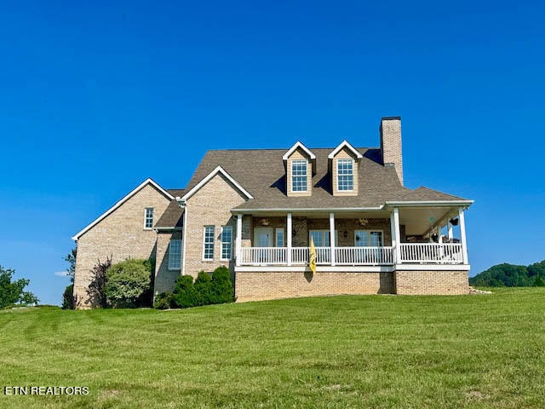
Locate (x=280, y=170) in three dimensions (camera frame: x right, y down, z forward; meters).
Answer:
(0.46, -1.93, 26.31)

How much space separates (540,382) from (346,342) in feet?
14.7

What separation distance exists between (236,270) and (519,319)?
485 inches

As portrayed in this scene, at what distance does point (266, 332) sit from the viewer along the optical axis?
1270 centimetres

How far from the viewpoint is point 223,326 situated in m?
14.1

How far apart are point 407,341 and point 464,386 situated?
364 cm

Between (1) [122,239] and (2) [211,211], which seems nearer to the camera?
(2) [211,211]

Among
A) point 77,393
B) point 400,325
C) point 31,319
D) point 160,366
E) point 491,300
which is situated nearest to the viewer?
point 77,393

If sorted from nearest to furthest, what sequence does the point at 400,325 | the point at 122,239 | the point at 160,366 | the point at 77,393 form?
the point at 77,393, the point at 160,366, the point at 400,325, the point at 122,239

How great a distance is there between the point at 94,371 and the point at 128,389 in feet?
6.62

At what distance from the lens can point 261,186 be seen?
24.9 meters

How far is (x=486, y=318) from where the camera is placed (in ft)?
42.5

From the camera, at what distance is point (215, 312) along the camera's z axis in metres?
17.3

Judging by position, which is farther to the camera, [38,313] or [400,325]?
[38,313]

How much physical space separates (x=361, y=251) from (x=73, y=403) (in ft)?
53.0

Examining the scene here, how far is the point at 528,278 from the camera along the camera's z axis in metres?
68.2

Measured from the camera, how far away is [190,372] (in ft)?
28.5

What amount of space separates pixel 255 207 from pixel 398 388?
15.6 metres

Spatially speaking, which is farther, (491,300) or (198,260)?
(198,260)

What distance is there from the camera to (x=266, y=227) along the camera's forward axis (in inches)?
928

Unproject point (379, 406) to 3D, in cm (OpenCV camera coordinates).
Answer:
(142, 269, 610)

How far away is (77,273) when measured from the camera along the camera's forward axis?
2823 cm

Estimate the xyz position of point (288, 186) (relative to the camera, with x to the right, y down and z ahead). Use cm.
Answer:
(82, -95, 2375)
